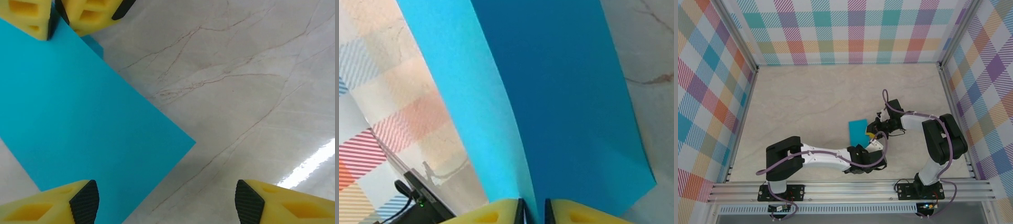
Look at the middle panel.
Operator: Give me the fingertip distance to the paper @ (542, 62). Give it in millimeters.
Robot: 41 millimeters
